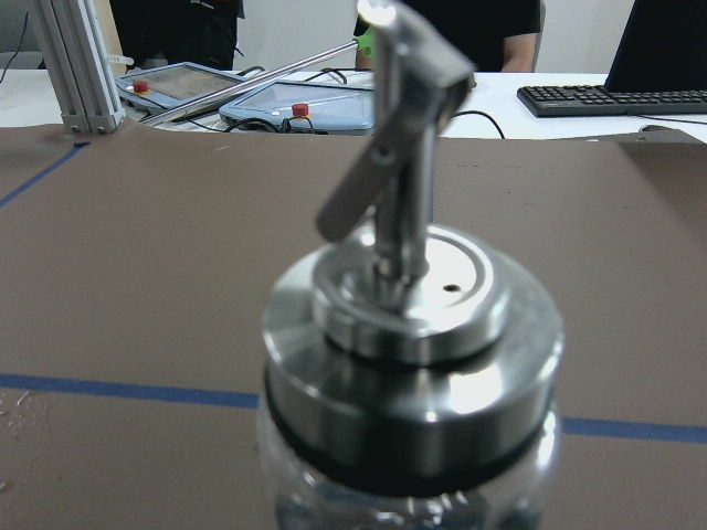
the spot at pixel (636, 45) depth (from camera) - 22.5 inches
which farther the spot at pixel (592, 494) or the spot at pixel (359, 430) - The spot at pixel (592, 494)
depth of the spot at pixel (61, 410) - 10.9 inches
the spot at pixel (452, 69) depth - 5.2 inches
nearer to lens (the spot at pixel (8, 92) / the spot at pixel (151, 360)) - The spot at pixel (151, 360)
